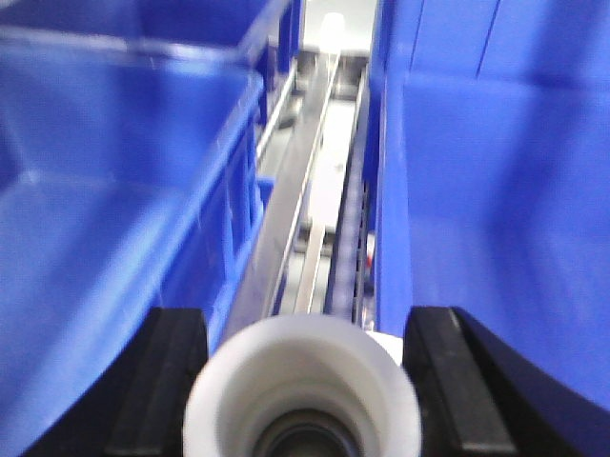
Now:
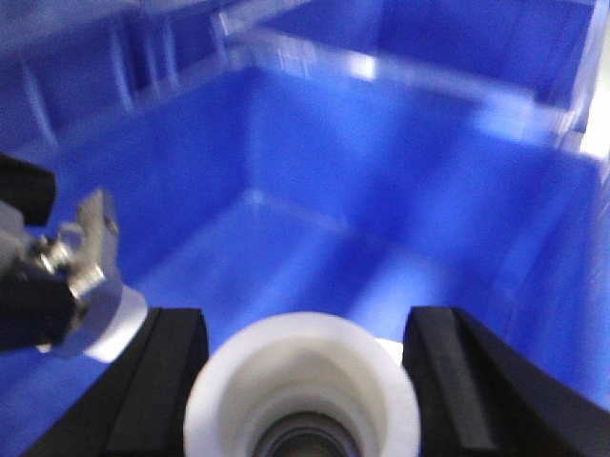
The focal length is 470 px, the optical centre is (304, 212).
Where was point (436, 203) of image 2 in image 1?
[170, 139]
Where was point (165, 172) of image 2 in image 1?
out of view
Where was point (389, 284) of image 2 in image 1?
[151, 210]
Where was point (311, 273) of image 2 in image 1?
[83, 218]
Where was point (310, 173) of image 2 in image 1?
[67, 141]
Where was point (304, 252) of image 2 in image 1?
[76, 205]
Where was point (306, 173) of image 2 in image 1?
[64, 142]
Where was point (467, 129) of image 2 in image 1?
[167, 76]
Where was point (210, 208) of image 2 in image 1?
out of view
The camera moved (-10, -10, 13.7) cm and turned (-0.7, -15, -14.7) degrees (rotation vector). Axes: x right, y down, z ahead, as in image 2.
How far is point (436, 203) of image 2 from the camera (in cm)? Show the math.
Same point in image 1: (170, 139)
Lens distortion: small
With the camera's turn undone = (170, 139) rotated by (0.7, 15, 14.7) degrees = (318, 120)
Disparity in x = 318 - 436 = -118 px
Pixels from centre = 318 - 304 = 14 px
Depth = (focal length * move right - pixels from centre * move ahead) / disparity = (470 * (-10) - 14 * 13.7) / (-118) = (-4700 - 191.8) / (-118) = -4891.8 / (-118) = 41.5 cm
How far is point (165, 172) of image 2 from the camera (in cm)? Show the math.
Same point in image 1: out of view, so can't triangulate
Depth ~ 38.7 cm
